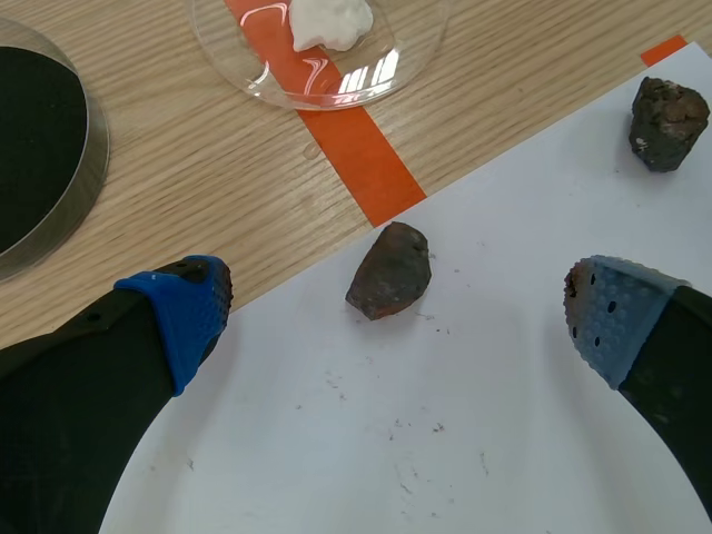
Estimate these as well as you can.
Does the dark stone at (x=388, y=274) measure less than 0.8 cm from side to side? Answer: Nope.
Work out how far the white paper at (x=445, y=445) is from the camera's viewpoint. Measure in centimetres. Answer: 12.0 cm.
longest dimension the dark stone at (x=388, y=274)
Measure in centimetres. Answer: 2.7 cm.
